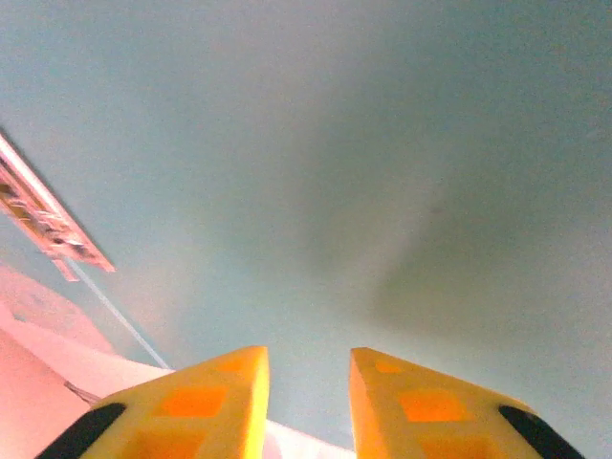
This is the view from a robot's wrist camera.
### Which lies at a shorter distance from the camera: pixel column 327, row 61 or pixel column 584, row 443? Answer in a sentence.
In this photo, of pixel column 327, row 61 and pixel column 584, row 443, the one closer to the camera is pixel column 327, row 61.

### Which lies at a shorter distance from the camera: pixel column 545, row 251 or pixel column 249, row 217? Answer in a sentence.
In this photo, of pixel column 545, row 251 and pixel column 249, row 217, the one closer to the camera is pixel column 545, row 251.

### Which lies at a shorter distance from the camera: pixel column 559, row 293 or pixel column 153, row 137? Answer in a sentence.
In this photo, of pixel column 559, row 293 and pixel column 153, row 137, the one closer to the camera is pixel column 559, row 293.

### Tell me how far into the scene pixel column 549, row 217 sits, measured from the camera. Answer in cm. Answer in a sentence.
Pixel column 549, row 217 lies at roughly 6.7 cm from the camera.

